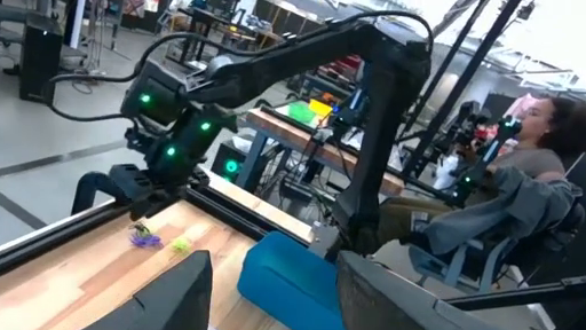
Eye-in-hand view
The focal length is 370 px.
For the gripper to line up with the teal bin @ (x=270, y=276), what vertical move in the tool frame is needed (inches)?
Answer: down 8.8 inches
